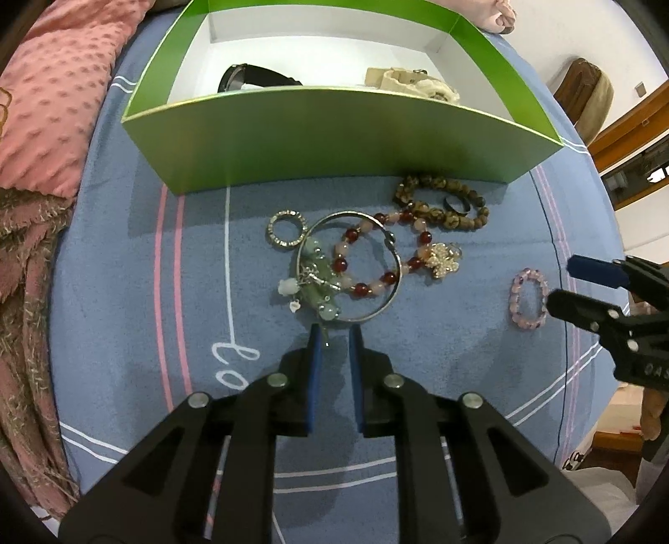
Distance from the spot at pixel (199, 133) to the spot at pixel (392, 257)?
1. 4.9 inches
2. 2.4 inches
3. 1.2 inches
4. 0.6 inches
1. 4.9 inches
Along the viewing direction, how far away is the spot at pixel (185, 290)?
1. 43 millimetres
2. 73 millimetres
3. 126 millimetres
3. 126 millimetres
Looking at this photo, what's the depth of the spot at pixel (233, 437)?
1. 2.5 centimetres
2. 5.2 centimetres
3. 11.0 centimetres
2. 5.2 centimetres
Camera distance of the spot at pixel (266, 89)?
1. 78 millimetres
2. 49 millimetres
1. 78 millimetres
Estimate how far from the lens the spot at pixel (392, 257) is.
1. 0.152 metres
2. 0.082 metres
1. 0.152 metres
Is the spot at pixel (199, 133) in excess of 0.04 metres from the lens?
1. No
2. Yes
2. Yes
